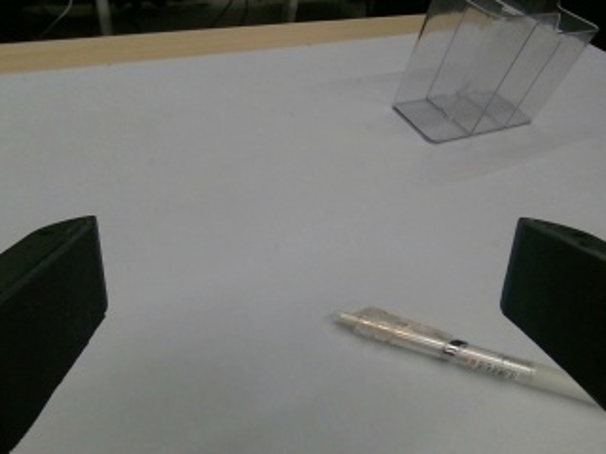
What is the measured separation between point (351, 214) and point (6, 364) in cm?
22.7

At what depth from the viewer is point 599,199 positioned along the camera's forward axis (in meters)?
0.33

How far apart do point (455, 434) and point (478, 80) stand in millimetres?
244

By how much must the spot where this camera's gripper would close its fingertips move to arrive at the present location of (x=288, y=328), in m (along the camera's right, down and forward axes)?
(-0.010, 0.049, 0.095)

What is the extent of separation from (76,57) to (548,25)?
397 mm

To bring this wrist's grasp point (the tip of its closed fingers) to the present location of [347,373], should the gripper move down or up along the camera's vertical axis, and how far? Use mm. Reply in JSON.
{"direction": "down", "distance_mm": 68}

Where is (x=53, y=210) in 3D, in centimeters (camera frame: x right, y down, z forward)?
(-14.4, -0.9, 22.8)

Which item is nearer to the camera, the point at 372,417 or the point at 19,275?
the point at 19,275

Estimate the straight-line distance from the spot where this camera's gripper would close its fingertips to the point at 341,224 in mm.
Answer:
153

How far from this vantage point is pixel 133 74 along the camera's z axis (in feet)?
1.11

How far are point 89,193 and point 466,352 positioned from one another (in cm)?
23.0

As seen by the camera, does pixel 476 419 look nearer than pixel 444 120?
Yes

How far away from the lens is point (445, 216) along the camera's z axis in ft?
0.94

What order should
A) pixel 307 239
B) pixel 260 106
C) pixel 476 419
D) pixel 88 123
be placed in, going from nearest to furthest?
pixel 476 419 < pixel 307 239 < pixel 88 123 < pixel 260 106

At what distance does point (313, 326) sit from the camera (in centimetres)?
21.1

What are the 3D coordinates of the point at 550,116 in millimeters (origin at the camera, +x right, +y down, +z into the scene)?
(239, -107, 412)

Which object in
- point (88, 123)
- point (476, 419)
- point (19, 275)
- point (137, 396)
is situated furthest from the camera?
point (88, 123)

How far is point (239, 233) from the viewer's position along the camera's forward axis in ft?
0.80

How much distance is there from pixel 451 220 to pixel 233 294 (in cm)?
15.8

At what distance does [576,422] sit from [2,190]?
0.33 metres

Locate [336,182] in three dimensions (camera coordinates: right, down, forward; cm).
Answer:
(2.3, -3.1, 29.0)

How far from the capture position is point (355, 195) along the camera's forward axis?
0.930 feet

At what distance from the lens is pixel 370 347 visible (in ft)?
0.69

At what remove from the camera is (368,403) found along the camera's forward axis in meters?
0.19

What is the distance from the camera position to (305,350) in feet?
0.66

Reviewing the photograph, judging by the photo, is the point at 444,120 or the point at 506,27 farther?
the point at 444,120

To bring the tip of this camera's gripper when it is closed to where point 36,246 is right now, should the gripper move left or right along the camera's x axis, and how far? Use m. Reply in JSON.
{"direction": "left", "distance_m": 0.051}
